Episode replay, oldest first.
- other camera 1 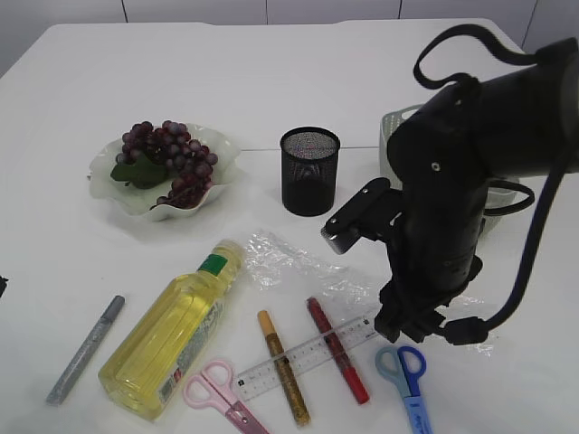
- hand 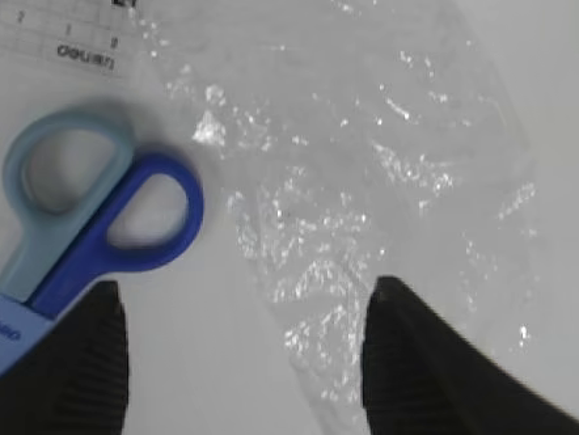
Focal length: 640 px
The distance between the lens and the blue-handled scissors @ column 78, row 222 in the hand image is 16.4 cm.
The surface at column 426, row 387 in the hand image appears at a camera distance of 9.0 cm.
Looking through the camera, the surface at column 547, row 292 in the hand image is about 21.8 cm away.
